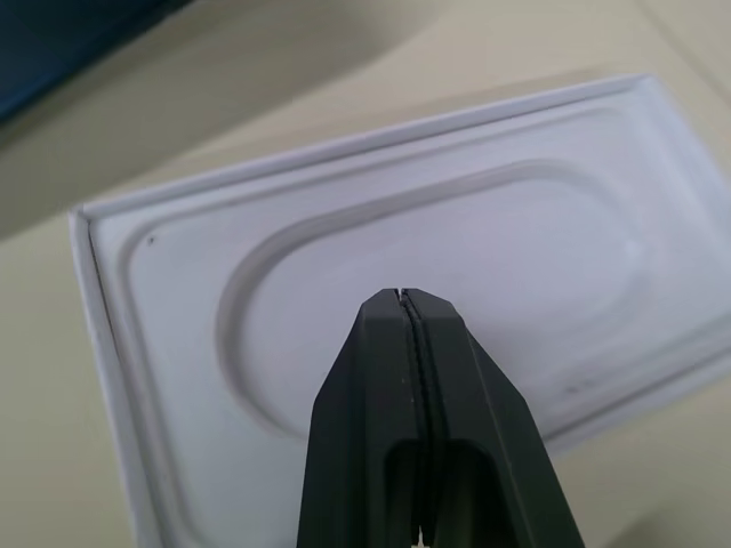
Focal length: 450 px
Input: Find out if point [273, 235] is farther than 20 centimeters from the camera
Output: no
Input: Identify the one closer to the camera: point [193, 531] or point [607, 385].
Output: point [193, 531]
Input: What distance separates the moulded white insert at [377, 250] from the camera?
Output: ~12 centimeters
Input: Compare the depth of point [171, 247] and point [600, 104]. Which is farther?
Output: point [600, 104]
